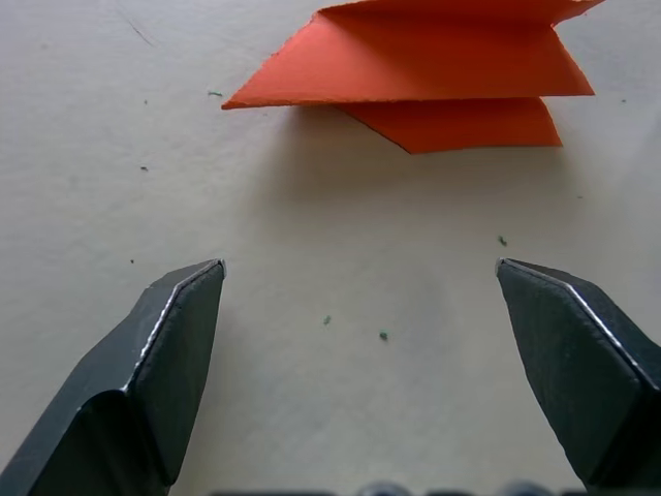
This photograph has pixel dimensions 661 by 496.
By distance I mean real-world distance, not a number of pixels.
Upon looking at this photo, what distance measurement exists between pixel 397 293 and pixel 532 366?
0.050 meters

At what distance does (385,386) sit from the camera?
0.383 feet

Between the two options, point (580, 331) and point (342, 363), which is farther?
point (342, 363)

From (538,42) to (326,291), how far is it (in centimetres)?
14.0

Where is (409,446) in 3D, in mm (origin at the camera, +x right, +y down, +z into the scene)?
(22, 55, 111)

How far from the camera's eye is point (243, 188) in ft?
0.430

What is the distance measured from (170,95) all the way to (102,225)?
55mm

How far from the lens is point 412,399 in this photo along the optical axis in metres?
0.117

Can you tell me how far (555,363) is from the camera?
7.7 centimetres

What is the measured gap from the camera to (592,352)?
0.220ft

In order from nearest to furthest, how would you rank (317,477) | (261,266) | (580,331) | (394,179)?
(580,331), (317,477), (261,266), (394,179)

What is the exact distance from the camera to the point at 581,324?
70mm

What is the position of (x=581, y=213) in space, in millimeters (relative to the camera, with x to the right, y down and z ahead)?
(108, -14, 173)

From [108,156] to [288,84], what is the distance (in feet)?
0.195

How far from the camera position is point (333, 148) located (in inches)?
5.86

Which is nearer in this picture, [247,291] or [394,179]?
[247,291]

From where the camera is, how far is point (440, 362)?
0.406 feet

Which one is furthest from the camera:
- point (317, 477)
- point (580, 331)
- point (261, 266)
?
point (261, 266)

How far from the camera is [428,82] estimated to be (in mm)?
143

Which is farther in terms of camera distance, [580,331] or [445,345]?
[445,345]

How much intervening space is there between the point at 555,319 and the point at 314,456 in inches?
2.63

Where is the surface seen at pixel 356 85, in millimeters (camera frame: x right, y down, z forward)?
(8, -53, 133)

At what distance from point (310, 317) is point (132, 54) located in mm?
114
